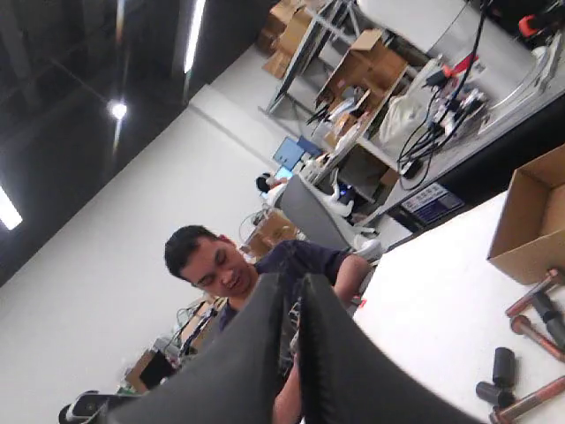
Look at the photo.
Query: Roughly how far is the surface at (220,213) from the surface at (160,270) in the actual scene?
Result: Around 0.69m.
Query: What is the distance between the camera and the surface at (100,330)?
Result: Around 3.24m.
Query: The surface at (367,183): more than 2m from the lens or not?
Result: Yes.
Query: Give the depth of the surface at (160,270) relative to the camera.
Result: Around 3.49m.
